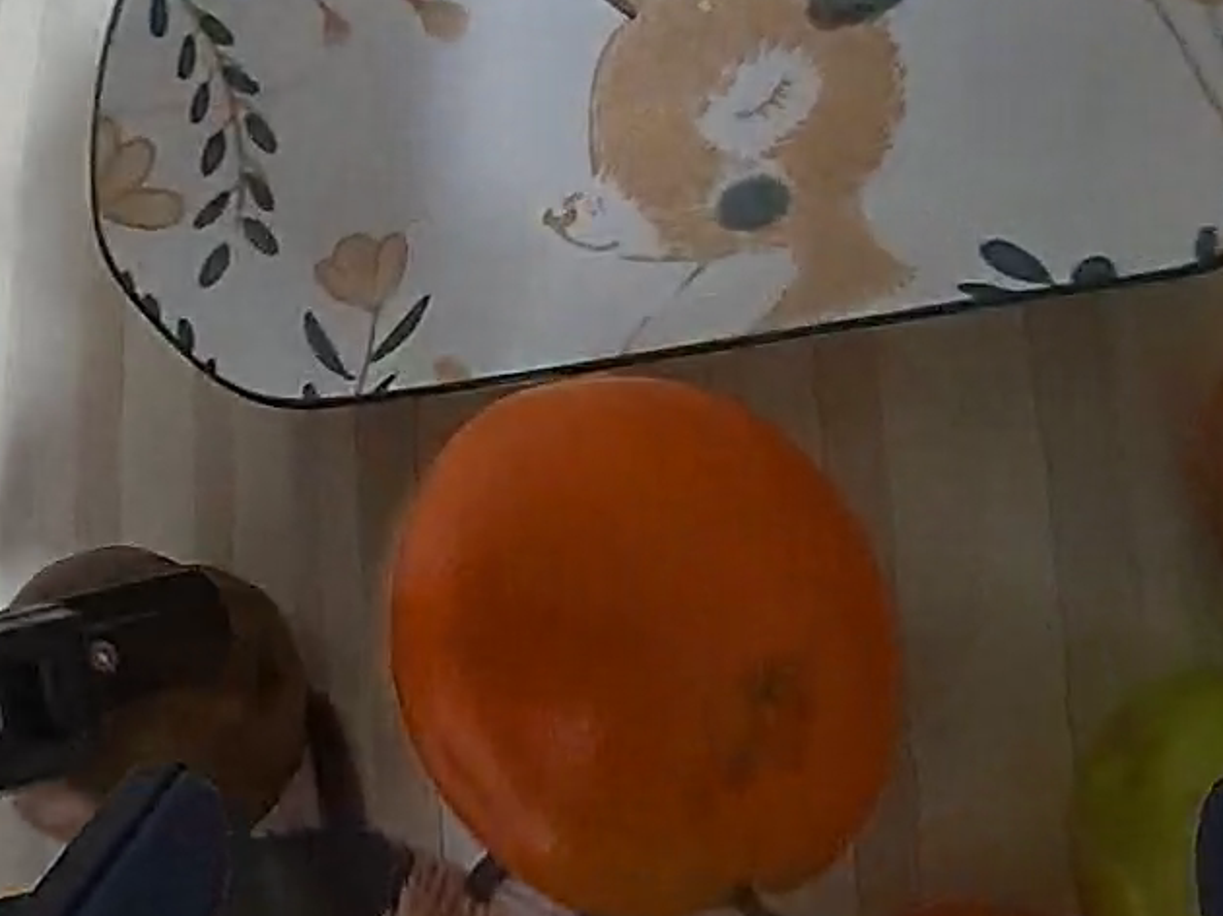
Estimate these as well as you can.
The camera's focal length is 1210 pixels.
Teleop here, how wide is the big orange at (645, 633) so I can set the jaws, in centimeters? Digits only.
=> 7.1
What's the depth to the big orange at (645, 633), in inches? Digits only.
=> 6.2
